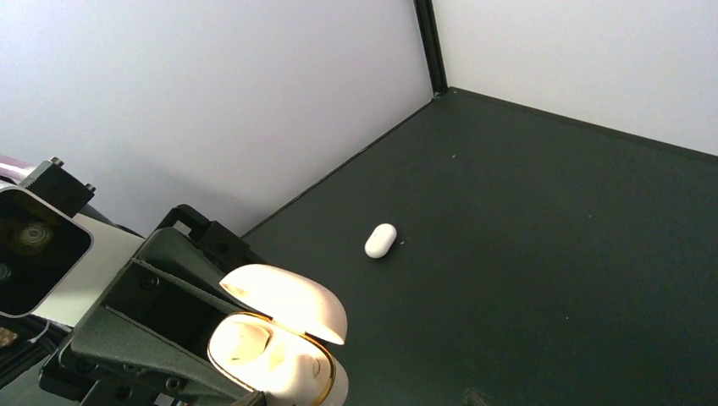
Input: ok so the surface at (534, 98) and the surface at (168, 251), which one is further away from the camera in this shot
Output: the surface at (534, 98)
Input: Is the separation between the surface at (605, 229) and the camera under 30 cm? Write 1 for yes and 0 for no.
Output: 0
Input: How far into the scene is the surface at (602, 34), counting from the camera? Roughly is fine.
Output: 56 cm
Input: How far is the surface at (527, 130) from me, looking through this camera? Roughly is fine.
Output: 70 cm
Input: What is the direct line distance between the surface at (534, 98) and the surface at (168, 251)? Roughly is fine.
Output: 76 cm
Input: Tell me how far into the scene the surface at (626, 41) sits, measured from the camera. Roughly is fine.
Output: 54 cm
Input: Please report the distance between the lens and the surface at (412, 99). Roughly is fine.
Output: 93 cm
